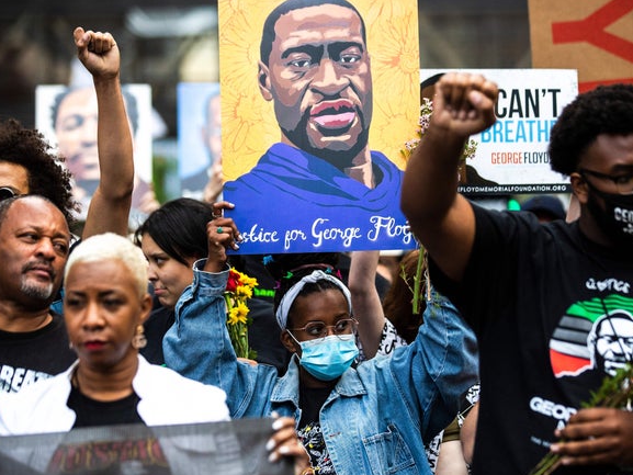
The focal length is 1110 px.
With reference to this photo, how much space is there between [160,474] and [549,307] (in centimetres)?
119

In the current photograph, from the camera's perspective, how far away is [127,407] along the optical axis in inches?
125

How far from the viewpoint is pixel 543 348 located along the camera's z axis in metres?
3.06

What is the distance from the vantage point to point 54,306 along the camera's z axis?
4.20 metres

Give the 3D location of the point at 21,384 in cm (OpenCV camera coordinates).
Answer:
(-90, 45, 340)

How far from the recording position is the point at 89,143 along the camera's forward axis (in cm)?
783

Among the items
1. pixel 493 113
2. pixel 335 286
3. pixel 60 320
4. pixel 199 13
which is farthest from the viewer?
pixel 199 13

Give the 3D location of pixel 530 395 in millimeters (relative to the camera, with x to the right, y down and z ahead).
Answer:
(589, 435, 3056)

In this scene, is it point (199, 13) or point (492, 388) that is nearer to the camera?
point (492, 388)

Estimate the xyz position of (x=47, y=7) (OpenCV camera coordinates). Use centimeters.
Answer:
(-456, -391, 1882)

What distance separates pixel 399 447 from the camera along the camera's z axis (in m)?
4.01

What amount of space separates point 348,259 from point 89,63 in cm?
276

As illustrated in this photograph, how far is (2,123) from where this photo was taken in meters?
5.06

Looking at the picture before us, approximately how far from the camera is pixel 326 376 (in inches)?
162

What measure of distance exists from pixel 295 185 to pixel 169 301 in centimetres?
93

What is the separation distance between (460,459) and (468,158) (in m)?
1.30

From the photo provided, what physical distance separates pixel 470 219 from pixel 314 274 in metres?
1.33

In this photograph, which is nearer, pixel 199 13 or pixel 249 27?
pixel 249 27

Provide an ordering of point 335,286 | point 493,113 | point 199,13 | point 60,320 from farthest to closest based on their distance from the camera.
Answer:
point 199,13
point 335,286
point 60,320
point 493,113

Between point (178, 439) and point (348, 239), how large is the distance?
1484 mm

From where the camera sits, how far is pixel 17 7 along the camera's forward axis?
1885cm

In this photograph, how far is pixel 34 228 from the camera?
144 inches
